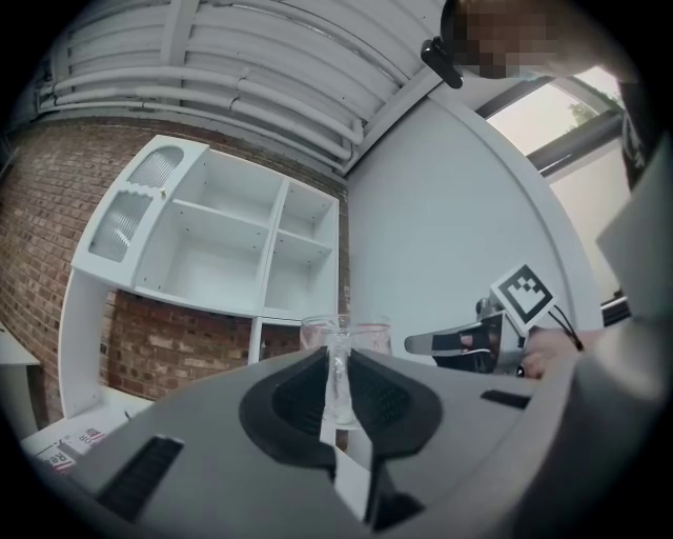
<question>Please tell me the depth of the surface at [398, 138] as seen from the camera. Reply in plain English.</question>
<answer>The distance from the camera to the surface at [398, 138] is 43 inches.</answer>
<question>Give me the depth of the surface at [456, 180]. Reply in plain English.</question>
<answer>The surface at [456, 180] lies at roughly 26 inches from the camera.</answer>
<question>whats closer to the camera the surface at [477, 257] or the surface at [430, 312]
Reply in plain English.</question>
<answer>Comparing the surface at [477, 257] with the surface at [430, 312], the nearer to the camera is the surface at [477, 257].</answer>
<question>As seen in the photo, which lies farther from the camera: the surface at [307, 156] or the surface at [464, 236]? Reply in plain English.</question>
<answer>Ranking the surface at [307, 156] and the surface at [464, 236] by depth, the farther comes out as the surface at [307, 156].</answer>
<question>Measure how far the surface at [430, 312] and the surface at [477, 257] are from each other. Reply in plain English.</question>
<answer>From the surface at [430, 312] to the surface at [477, 257] it is 13 inches.</answer>
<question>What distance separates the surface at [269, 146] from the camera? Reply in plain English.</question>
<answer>Seen from the camera, the surface at [269, 146] lies at a depth of 45 inches.</answer>
